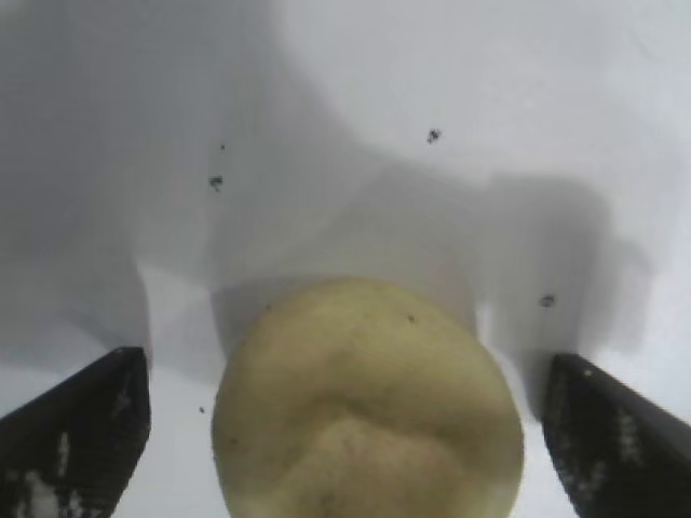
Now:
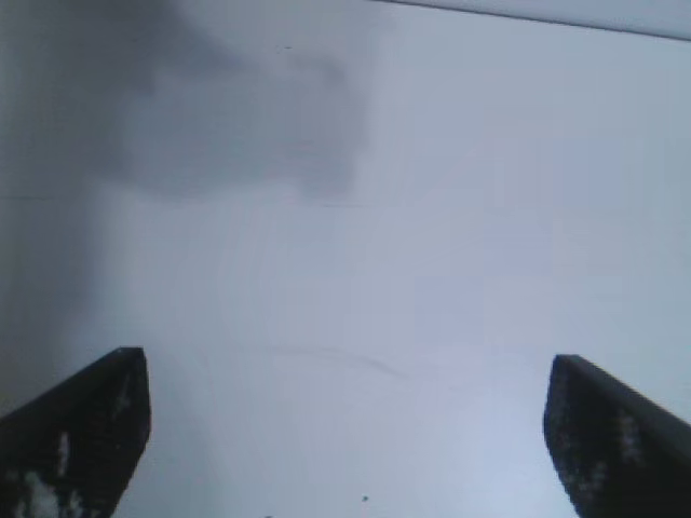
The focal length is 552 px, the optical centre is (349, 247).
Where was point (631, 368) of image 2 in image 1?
out of view
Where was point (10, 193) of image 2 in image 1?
out of view
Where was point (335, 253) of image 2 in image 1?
out of view
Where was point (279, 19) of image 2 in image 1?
out of view
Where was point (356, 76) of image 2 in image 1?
out of view
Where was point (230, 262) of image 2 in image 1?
out of view
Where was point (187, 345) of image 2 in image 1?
out of view
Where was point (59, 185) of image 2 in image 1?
out of view
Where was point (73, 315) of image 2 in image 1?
out of view
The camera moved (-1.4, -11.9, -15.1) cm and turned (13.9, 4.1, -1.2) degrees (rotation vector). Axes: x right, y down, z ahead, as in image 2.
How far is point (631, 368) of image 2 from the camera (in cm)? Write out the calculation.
Same point in image 1: out of view, so can't triangulate
Depth ≈ 28.2 cm
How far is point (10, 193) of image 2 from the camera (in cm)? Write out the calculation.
Same point in image 1: out of view, so can't triangulate
Depth ≈ 28.0 cm
